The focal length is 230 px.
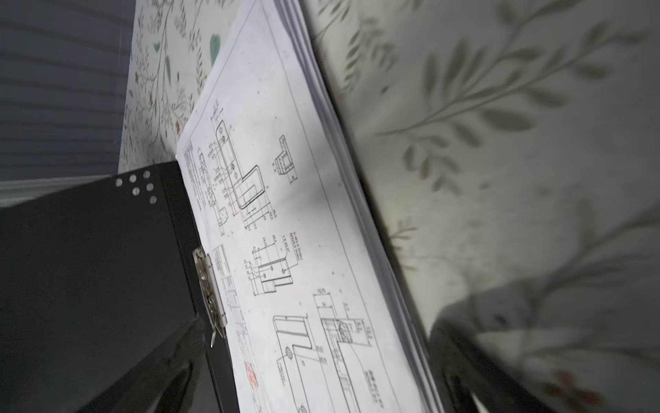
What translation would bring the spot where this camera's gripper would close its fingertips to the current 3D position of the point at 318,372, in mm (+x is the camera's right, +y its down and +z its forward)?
(1, 47, 47)

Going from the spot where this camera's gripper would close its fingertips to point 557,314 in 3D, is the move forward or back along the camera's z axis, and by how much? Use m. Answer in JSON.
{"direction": "back", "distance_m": 0.026}

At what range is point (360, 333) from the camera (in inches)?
4.50

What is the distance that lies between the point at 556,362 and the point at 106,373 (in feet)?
1.10

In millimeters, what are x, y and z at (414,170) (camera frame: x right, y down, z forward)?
(38, -11, 91)

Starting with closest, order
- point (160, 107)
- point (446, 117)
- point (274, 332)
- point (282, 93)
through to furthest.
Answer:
point (446, 117) < point (282, 93) < point (274, 332) < point (160, 107)

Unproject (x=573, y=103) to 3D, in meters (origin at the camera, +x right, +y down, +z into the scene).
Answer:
(0.067, -0.024, 0.061)

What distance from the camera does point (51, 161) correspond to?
58.0 cm

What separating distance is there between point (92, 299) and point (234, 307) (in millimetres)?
152

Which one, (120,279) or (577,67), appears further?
(120,279)

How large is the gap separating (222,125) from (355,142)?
0.12 metres

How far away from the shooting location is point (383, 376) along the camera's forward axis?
10.8cm

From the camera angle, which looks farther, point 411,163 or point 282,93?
point 282,93

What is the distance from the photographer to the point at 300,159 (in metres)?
0.13

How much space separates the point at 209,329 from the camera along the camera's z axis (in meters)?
0.25

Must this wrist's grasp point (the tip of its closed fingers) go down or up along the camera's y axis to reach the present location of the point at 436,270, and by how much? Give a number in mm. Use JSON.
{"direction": "up", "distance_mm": 25}

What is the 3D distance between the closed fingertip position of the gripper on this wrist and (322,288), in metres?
0.04

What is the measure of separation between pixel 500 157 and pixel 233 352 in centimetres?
26.4

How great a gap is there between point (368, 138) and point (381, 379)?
0.11 metres

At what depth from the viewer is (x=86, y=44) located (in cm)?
37.8

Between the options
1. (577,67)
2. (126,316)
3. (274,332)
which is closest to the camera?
(577,67)

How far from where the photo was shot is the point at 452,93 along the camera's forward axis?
79 millimetres

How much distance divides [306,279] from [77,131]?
69.1cm

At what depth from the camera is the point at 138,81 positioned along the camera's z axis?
35.8cm

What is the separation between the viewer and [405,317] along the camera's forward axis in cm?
10.1

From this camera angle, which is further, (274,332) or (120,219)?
(120,219)

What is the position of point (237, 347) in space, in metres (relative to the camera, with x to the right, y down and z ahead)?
(-0.078, 0.131, 0.224)
